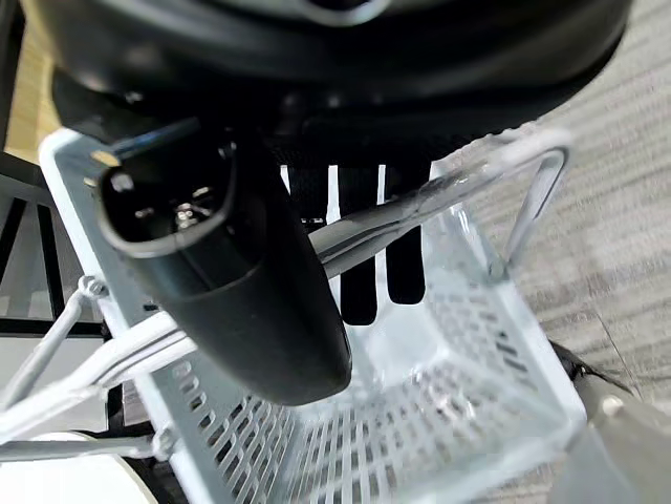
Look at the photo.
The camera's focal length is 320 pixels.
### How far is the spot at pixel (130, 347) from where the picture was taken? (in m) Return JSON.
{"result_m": 0.109}

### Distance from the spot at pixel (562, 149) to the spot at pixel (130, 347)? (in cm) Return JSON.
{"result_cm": 17.5}

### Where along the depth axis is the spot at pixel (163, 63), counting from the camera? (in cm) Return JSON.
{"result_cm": 4.5}

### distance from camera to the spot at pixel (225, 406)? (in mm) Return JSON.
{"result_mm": 251}

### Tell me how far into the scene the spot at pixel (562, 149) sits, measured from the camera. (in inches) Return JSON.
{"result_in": 4.8}

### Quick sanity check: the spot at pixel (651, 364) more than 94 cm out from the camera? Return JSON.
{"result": false}

